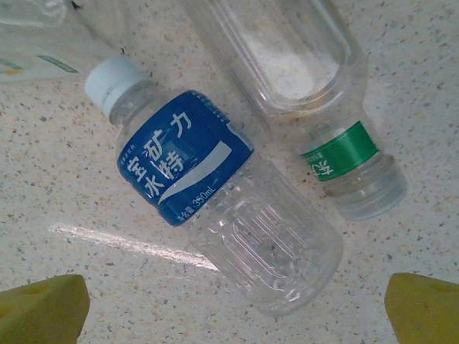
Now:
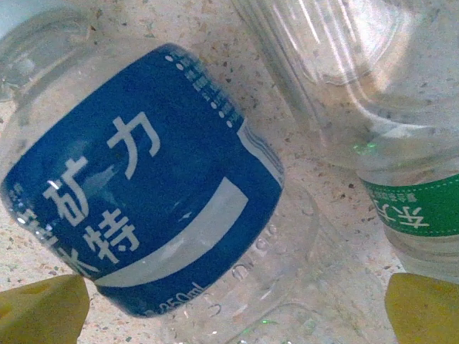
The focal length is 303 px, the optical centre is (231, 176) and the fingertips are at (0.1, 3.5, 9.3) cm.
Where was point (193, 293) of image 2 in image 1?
[208, 193]
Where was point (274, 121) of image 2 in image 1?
[255, 135]
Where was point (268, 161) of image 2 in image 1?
[243, 139]
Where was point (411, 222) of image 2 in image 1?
[325, 171]
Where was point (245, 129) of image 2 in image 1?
[230, 125]
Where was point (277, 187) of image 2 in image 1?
[247, 149]
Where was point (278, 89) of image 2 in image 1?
[254, 116]
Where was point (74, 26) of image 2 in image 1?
[149, 87]
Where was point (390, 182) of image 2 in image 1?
[309, 149]
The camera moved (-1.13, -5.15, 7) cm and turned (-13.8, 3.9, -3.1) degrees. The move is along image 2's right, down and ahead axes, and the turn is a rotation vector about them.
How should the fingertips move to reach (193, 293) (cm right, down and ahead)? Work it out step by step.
Same point in image 1: (208, 193)
Lens distortion: small
Corrected for the turn = (208, 193) rotated by (13.8, -3.9, 3.1) degrees = (188, 117)
Parallax in y = 117 - 293 = -176 px
Pixels from centre = 117 - 176 = -59 px
Depth = (focal length * move down - pixels from centre * move ahead) / parallax = (303 * (-5.15) - (-59) * 7) / (-176) = (-1560.45 - (-413)) / (-176) = -1147.45 / (-176) = 6.5 cm
Right of the camera = (x - centre x) * depth / focal length = (193 - 231) * 6.5 / 303 = -0.8 cm
Down from the camera = (y - centre y) * depth / focal length = (293 - 176) * 6.5 / 303 = 2.5 cm
Offset = (right, down, depth) - fingertips = (-0.8, 2.5, 6.5) - (0.1, 3.5, 9.3) = (-0.9, -1.0, -2.8) cm
Between the fingers? no
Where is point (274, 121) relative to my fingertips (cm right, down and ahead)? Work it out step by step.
Same point in image 1: (255, 135)
Lens distortion: small
Corrected for the turn = (255, 135) rotated by (13.8, -3.9, 3.1) degrees = (239, 58)
Parallax in y = 58 - 121 = -63 px
Pixels from centre = 58 - 176 = -118 px
Depth = (focal length * move down - pixels from centre * move ahead) / parallax = (303 * (-5.15) - (-118) * 7) / (-63) = (-1560.45 - (-826)) / (-63) = -734.45 / (-63) = 11.7 cm
Right of the camera = (x - centre x) * depth / focal length = (274 - 231) * 11.7 / 303 = 1.7 cm
Down from the camera = (y - centre y) * depth / focal length = (121 - 176) * 11.7 / 303 = -2.1 cm
Offset = (right, down, depth) - fingertips = (1.7, -2.1, 11.7) - (0.1, 3.5, 9.3) = (1.6, -5.6, 2.4) cm
Between the fingers? no
